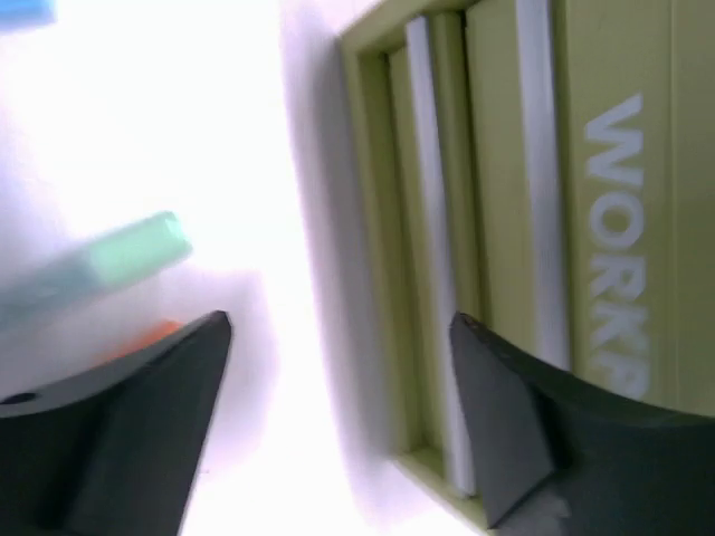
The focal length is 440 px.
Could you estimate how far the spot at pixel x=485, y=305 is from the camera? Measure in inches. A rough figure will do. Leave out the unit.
8
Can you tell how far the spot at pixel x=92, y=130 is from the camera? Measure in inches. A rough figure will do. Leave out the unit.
8
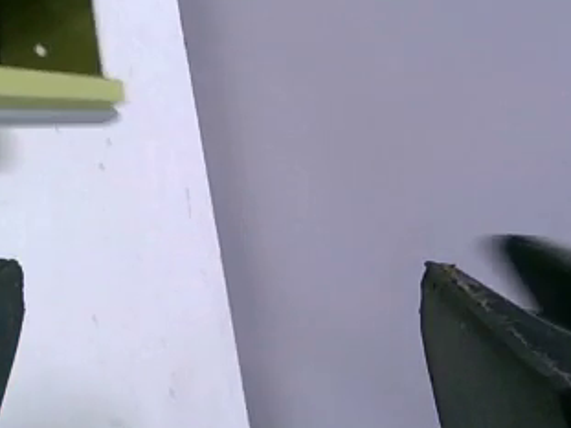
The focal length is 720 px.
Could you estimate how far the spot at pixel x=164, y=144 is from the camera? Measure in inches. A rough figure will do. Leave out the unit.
22
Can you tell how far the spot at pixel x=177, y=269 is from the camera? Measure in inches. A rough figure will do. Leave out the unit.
22
